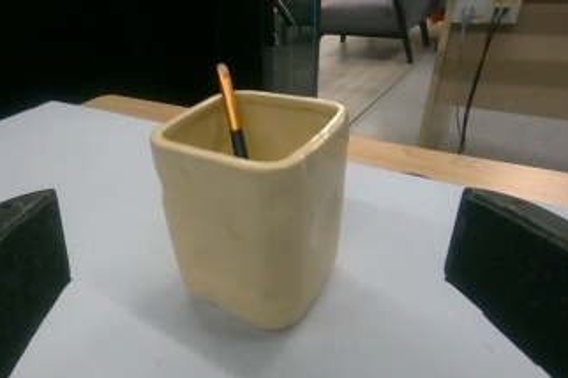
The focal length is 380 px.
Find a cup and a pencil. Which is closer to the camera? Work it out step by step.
Cup: pixel (251, 207), depth ~ 17.0 cm
Pencil: pixel (230, 105), depth ~ 23.0 cm
Depths: 17.0 < 23.0
Closer: cup
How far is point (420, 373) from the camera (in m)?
0.192
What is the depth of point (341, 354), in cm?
20.6
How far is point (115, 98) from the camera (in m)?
0.670
